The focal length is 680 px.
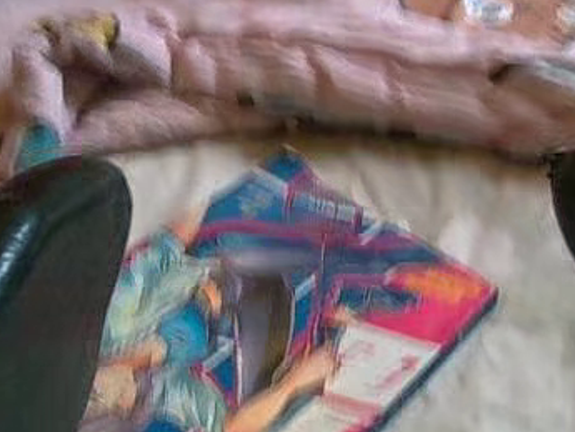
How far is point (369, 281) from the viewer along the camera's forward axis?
34.3 centimetres

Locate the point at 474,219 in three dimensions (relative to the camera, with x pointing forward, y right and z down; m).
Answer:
(0.393, 0.110, 0.002)

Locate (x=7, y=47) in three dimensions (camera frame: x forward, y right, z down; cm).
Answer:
(47.8, -19.1, -11.5)

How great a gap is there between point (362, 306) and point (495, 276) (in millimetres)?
80

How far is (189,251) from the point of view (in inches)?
13.93

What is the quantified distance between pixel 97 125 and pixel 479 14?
37.0cm

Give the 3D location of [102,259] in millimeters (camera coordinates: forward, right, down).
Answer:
(90, -24, 6)

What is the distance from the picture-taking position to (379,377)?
29.7 centimetres

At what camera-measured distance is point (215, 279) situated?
34.0 cm

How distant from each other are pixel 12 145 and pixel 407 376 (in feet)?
0.854

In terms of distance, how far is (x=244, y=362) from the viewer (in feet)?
0.994

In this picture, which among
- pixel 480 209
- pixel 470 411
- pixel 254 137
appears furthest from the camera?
pixel 254 137

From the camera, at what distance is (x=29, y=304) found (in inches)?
2.64

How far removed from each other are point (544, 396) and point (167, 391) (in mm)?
167

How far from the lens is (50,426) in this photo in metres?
0.074

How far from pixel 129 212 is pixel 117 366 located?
8.45 inches

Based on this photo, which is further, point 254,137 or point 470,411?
point 254,137

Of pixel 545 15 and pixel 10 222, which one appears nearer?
pixel 10 222

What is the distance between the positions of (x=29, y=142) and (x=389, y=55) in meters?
0.238

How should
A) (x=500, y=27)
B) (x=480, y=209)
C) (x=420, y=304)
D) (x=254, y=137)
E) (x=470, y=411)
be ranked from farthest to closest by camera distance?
1. (x=500, y=27)
2. (x=254, y=137)
3. (x=480, y=209)
4. (x=420, y=304)
5. (x=470, y=411)

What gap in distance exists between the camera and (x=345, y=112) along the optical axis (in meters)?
0.454

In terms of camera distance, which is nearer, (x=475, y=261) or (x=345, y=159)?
(x=475, y=261)

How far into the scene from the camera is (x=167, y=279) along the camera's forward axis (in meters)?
0.339
